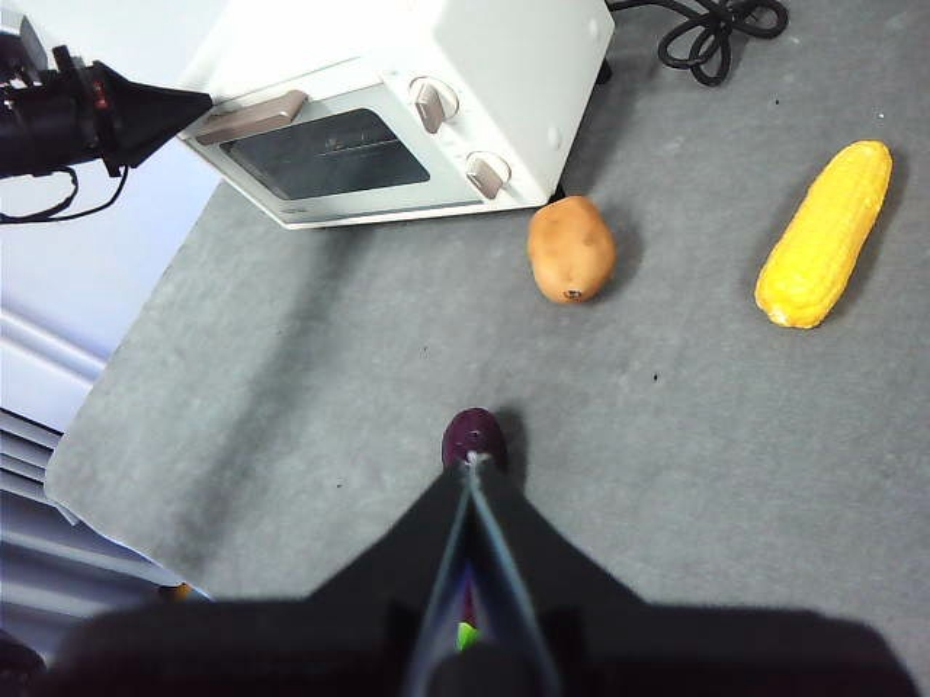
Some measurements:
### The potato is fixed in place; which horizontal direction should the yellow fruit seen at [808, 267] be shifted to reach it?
left

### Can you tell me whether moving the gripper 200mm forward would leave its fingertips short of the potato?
Yes.

